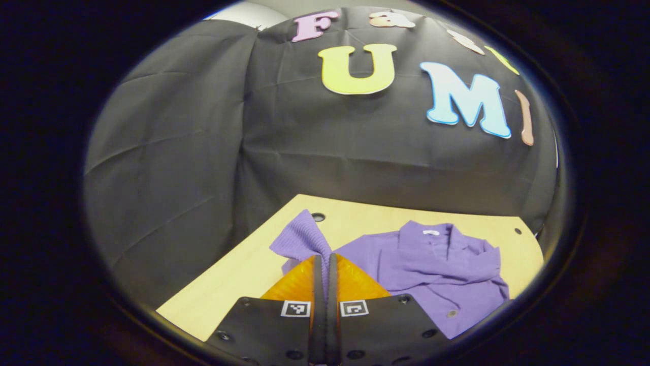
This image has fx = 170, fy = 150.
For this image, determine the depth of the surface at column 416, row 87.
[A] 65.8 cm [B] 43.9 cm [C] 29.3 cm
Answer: [B]
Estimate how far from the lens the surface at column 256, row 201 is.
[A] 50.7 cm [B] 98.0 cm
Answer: [B]
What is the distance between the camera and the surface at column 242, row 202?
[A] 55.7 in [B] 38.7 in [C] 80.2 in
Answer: [B]
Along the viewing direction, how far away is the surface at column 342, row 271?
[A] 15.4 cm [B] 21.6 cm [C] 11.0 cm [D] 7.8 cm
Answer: [C]
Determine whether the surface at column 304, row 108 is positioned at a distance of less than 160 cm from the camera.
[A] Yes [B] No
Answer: [A]
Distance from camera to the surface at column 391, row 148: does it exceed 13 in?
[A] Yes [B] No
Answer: [A]
